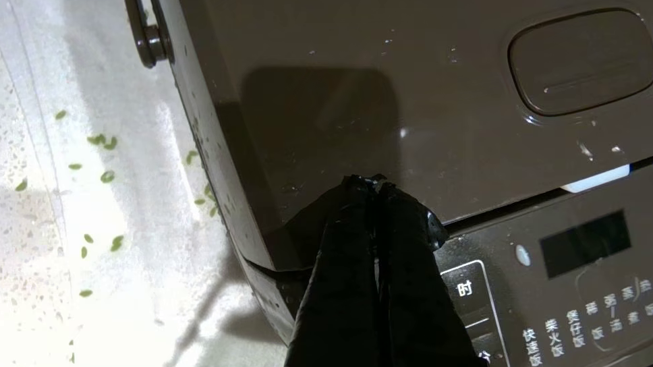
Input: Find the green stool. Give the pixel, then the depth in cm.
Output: I don't see the green stool anywhere in the frame.
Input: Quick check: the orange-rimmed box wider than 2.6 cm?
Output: I don't see any orange-rimmed box in this image.
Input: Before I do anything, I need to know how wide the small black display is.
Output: 1.5 cm
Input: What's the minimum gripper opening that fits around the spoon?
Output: I don't see the spoon anywhere in the frame.
